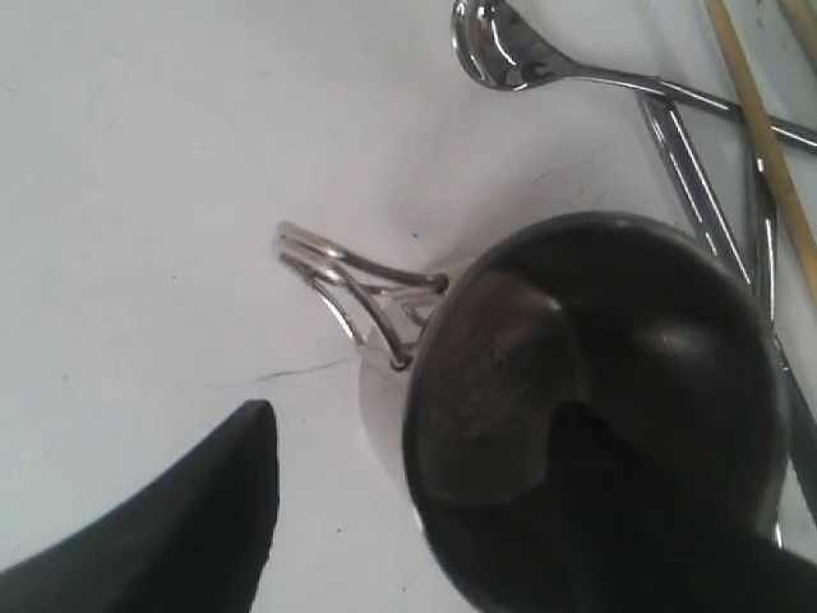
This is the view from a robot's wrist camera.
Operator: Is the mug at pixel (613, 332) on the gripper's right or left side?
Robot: right
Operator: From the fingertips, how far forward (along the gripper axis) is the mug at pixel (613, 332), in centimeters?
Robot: 5.6 centimeters
